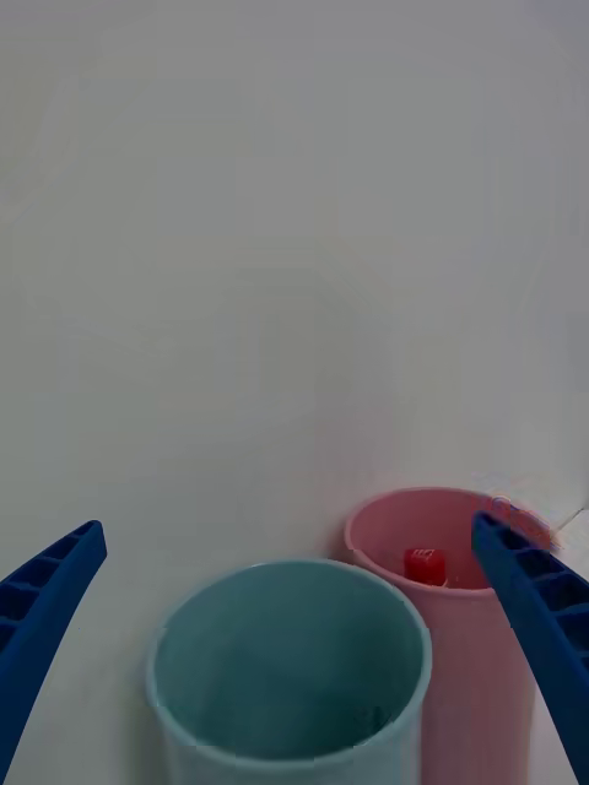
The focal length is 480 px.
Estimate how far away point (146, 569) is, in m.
0.32
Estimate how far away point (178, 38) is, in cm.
28.6
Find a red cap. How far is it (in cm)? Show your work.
Location: (422, 566)
Opposite edges: (405, 567), (444, 567)
Size in pixels = 444 - 405 = 39 px
True size ≈ 3.6 cm
Depth = focal length × true size / size in pixels = 480 × 3.6 / 39 = 44.3 cm
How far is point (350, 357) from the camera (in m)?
0.41
